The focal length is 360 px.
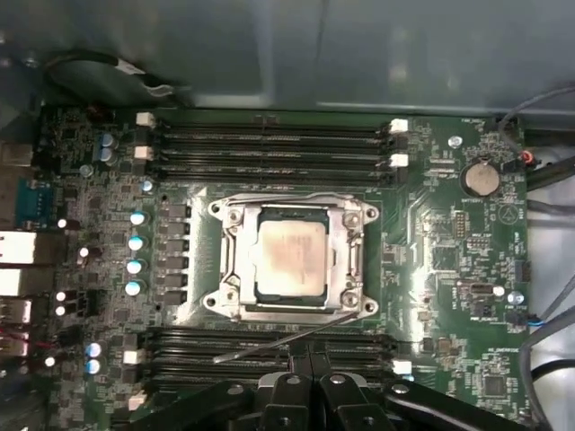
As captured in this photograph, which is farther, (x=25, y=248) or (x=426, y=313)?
(x=426, y=313)

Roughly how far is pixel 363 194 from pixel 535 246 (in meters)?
0.119

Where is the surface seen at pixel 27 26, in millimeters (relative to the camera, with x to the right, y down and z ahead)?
(-108, -81, 148)

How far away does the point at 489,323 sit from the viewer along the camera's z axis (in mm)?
210

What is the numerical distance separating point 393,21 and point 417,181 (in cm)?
10.4

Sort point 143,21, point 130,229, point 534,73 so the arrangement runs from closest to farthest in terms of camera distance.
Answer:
point 143,21, point 534,73, point 130,229

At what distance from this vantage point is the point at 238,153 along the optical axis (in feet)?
0.718

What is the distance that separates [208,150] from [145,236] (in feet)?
0.213

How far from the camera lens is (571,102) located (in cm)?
20.1

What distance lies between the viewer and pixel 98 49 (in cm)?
16.6

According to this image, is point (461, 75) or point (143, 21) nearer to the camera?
point (143, 21)

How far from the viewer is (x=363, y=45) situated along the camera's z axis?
154 mm

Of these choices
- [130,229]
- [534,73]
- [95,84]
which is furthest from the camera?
[130,229]

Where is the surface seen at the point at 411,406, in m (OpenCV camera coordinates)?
(0.036, 0.054, 0.103)

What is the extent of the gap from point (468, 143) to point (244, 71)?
14.3 cm

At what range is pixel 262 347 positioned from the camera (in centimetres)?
20.7

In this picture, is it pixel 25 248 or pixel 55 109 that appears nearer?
pixel 25 248

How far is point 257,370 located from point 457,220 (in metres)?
0.148

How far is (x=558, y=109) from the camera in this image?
21.1 cm

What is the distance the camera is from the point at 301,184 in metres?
0.216

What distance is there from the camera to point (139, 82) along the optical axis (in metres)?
0.196

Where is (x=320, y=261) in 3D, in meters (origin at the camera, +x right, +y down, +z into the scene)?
(0.020, 0.024, 0.206)

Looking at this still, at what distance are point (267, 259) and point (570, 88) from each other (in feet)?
0.596
